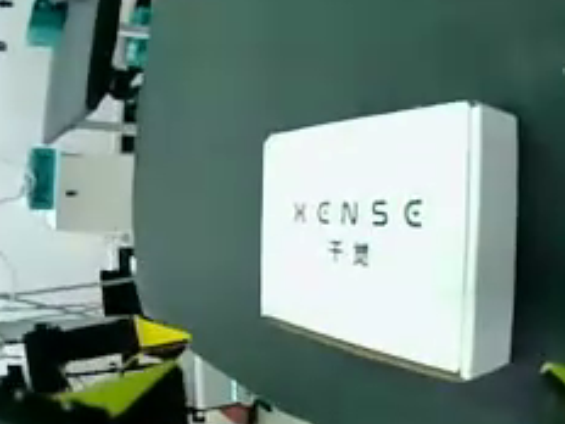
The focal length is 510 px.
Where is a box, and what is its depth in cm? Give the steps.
Pixel: (386, 222)
Edge pixels: (388, 115), (388, 359)
Apparent size = 359 − 115 = 244 px
Real size ≈ 14.7 cm
Distance from the camera = focal length × real size ÷ apparent size = 510 × 14.7 ÷ 244 = 30.7 cm
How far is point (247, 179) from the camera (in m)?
0.509
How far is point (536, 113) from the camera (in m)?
0.270
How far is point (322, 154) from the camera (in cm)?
35.3
